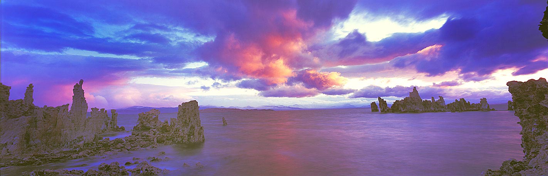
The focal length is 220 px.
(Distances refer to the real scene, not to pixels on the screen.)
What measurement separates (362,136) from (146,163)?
26633 millimetres

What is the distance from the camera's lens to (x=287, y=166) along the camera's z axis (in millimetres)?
15156

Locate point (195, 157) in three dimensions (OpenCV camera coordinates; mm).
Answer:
(-6448, 5703, 18016)

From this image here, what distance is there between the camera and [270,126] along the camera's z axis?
2119 inches

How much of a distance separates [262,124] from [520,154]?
48.4 metres

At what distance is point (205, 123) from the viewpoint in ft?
237

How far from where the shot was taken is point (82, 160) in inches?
643

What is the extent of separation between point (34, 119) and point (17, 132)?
10.7 ft

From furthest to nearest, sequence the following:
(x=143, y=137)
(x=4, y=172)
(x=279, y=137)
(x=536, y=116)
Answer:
(x=279, y=137) > (x=143, y=137) > (x=4, y=172) > (x=536, y=116)

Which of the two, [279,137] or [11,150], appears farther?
[279,137]

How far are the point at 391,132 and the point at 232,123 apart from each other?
4483 cm

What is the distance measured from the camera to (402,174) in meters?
12.8

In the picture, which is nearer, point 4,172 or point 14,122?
point 4,172

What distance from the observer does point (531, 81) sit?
356 inches

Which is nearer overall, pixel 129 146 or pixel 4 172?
pixel 4 172

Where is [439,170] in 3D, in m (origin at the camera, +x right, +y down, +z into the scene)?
(10.11, 5.05, 13.36)

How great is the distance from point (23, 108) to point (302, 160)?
24.7 metres

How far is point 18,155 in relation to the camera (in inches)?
628

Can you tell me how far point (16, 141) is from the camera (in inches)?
645

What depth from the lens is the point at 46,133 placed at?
65.0 ft

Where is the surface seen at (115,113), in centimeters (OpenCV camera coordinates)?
(-3103, 498, 4288)

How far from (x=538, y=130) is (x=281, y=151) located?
53.0ft

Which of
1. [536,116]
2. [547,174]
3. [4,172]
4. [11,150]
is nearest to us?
[547,174]
